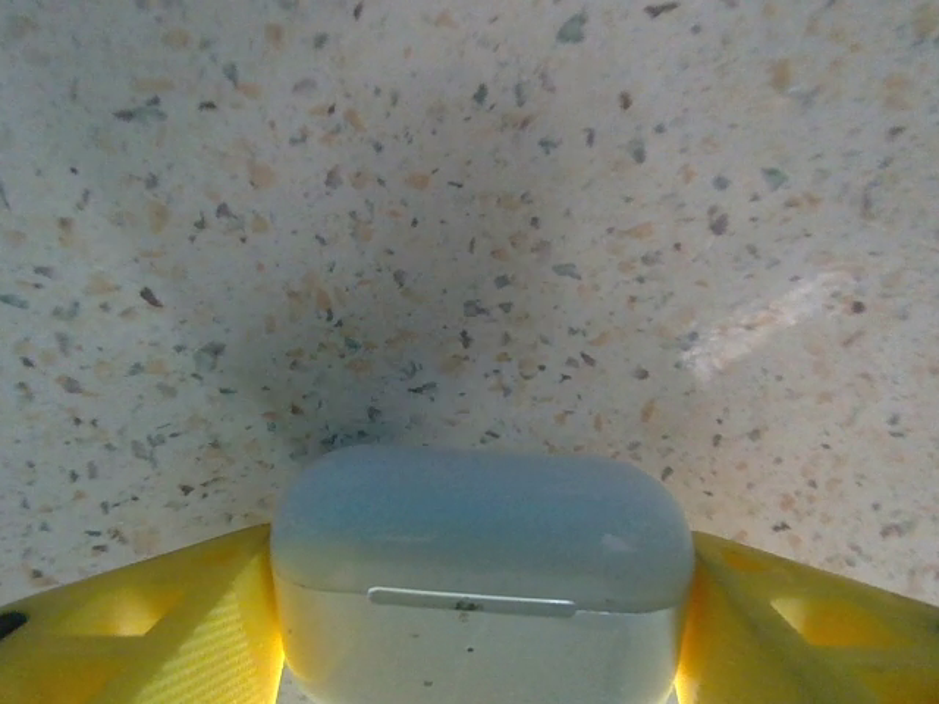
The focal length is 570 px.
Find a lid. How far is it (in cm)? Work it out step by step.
Location: (584, 531)
Edge pixels: (280, 510), (689, 541)
Span in pixels = √((689 - 280)² + (541 - 510)²) = 410 px
Actual span ≈ 5.4 cm
Depth = focal length × actual span / span in pixels = 570 × 5.4 / 410 = 7.5 cm
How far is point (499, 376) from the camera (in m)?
0.091
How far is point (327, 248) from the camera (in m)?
0.084
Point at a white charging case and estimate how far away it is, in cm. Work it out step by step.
Location: (445, 575)
Edge pixels: (275, 575), (690, 575)
Span in pixels = 690 - 275 = 415 px
Actual span ≈ 5.4 cm
Depth = focal length × actual span / span in pixels = 570 × 5.4 / 415 = 7.4 cm
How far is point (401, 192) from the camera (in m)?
0.082
